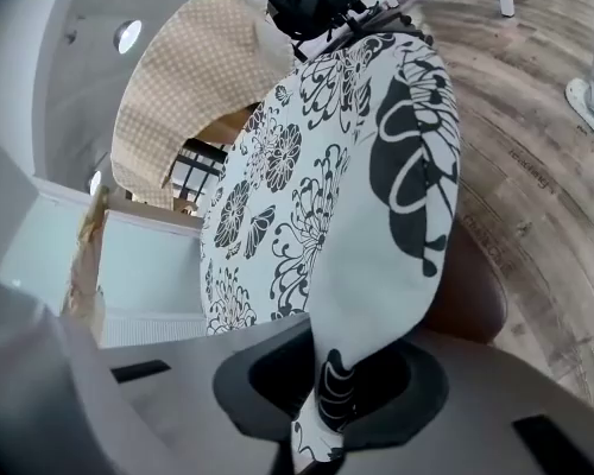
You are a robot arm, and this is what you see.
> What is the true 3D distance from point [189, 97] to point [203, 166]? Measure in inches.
61.4
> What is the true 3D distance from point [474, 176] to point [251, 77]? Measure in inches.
26.7
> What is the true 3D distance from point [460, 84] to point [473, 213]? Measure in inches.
19.9
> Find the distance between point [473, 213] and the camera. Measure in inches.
13.2
